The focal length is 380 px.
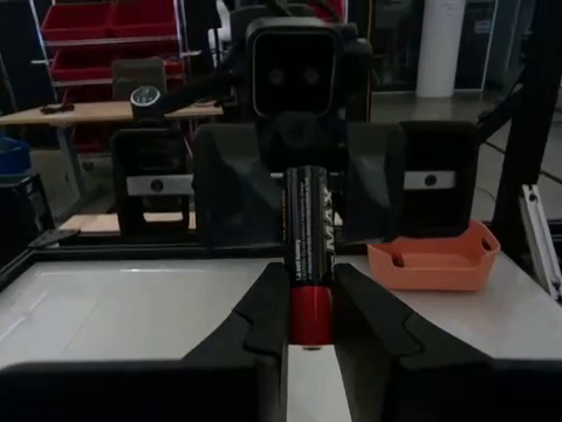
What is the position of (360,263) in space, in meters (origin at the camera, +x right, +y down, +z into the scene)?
(0.114, 0.076, 0.552)

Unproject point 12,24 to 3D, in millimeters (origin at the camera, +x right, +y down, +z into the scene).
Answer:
(-2463, -1711, 3396)

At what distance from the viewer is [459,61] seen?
16.111ft

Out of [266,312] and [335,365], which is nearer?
[266,312]

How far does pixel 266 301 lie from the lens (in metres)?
0.078

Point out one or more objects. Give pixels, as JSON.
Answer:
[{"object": "orange tray", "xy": [434, 260]}]

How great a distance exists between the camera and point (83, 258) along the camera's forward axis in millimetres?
588

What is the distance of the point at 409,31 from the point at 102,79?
3.799 metres

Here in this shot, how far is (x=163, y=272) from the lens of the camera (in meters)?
0.551

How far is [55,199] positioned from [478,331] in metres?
3.237

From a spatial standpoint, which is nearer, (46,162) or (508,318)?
(508,318)

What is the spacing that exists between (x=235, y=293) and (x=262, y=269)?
69mm

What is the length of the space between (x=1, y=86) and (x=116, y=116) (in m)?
1.889

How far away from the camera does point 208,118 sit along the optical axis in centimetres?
258.3

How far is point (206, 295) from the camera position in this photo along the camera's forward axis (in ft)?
1.627

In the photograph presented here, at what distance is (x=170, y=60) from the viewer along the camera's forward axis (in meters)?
3.206

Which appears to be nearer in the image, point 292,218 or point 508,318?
point 292,218

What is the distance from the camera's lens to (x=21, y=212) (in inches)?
81.15
